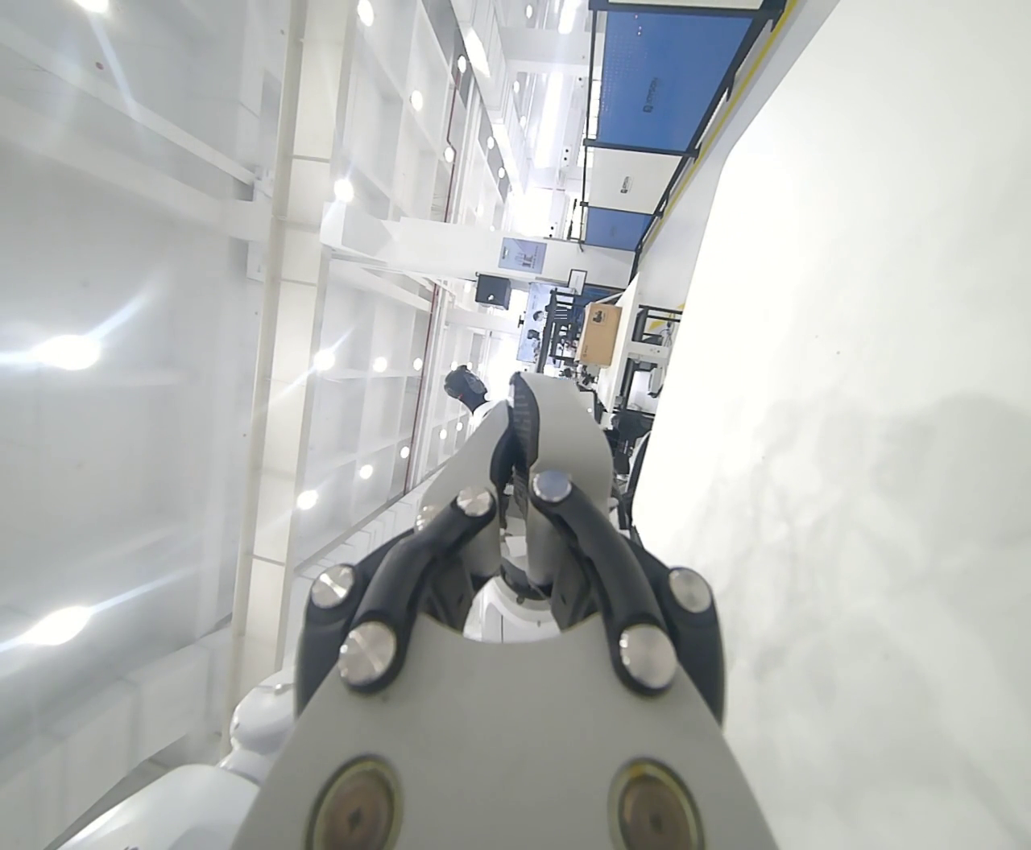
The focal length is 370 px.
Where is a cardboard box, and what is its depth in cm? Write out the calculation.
Position in the image: (596, 346)
Edges: (592, 364), (604, 304)
Size in the image = √((604 − 592)² + (364 − 304)²) = 61 px
True size ≈ 27.6 cm
Distance from the camera = focal length × true size ÷ size in the image = 370 × 27.6 ÷ 61 = 167.4 cm
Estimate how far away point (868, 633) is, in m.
0.17
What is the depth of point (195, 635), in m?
3.51
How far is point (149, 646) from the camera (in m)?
3.14
